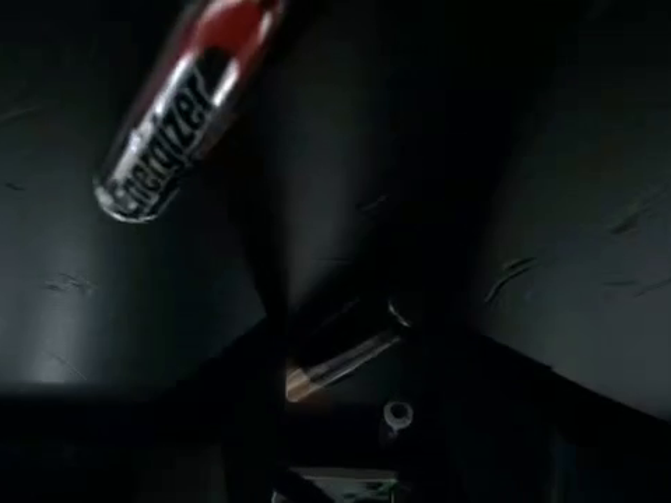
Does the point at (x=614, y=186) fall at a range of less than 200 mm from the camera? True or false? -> True
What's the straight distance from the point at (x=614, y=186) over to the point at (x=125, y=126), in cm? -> 7.6 cm
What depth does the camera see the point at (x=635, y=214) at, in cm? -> 8.0 cm
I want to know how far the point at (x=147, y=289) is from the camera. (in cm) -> 9.9 cm
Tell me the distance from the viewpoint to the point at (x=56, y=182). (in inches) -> 2.9 in
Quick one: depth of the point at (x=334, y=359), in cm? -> 10.9 cm
